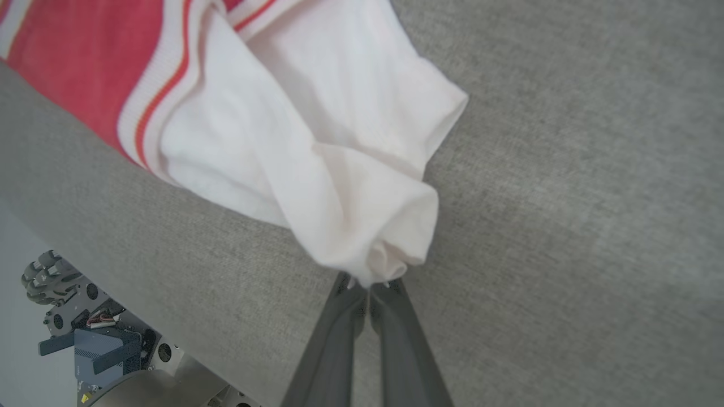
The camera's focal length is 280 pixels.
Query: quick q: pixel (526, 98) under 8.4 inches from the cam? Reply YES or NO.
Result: YES
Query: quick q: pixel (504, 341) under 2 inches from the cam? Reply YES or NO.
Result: NO
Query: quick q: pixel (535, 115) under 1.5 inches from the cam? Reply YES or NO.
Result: NO
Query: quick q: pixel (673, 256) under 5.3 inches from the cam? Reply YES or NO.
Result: YES
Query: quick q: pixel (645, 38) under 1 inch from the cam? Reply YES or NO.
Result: NO
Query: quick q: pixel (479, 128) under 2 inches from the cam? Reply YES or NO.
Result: NO
